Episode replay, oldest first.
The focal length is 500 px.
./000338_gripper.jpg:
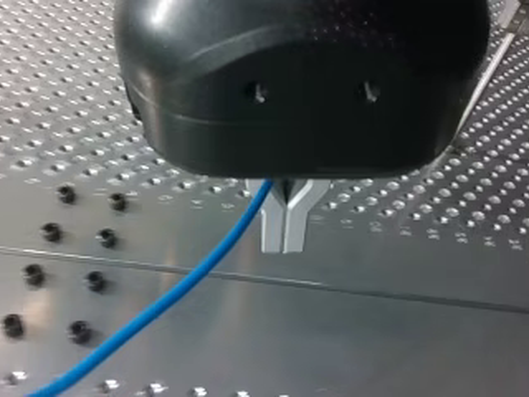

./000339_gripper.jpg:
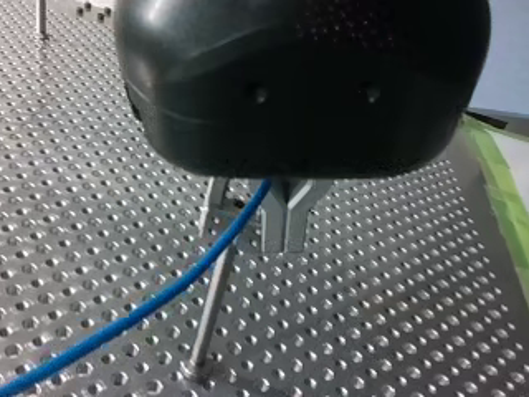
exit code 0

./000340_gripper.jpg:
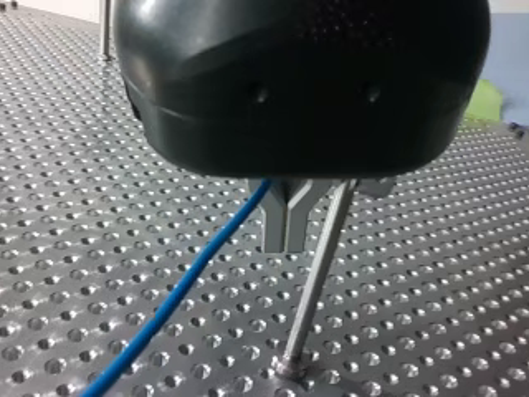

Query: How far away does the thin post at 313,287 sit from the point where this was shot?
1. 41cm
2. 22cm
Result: 2
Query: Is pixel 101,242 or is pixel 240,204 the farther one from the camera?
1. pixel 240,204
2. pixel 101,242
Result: 1
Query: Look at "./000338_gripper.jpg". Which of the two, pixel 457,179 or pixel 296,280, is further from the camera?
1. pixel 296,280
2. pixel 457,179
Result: 2
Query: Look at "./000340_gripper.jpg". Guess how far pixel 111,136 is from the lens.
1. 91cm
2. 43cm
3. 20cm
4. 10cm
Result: 2
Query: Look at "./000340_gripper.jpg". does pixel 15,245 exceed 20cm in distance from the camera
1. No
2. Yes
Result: 2
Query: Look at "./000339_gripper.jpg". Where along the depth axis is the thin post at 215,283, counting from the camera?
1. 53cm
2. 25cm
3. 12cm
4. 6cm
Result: 2
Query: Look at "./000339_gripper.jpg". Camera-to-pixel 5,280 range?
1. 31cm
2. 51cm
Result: 1
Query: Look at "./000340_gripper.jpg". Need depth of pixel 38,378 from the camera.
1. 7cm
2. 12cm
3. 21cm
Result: 3
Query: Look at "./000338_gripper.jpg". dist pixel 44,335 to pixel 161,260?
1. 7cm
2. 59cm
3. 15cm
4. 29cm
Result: 1
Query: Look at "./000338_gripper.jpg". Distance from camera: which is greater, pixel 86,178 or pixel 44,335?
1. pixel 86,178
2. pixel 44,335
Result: 1
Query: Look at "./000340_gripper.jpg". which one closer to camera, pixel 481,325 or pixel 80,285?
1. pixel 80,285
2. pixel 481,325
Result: 1
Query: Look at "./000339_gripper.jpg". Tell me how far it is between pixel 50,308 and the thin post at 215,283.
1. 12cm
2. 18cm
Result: 1
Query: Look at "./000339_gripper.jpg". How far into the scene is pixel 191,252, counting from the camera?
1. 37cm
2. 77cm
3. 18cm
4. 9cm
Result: 1
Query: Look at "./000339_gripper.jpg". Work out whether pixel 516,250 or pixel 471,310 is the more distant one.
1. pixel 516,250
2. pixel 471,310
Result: 1
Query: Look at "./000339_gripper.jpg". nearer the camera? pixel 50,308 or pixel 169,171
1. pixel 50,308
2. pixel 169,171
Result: 1
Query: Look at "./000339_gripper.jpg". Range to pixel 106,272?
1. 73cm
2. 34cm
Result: 2
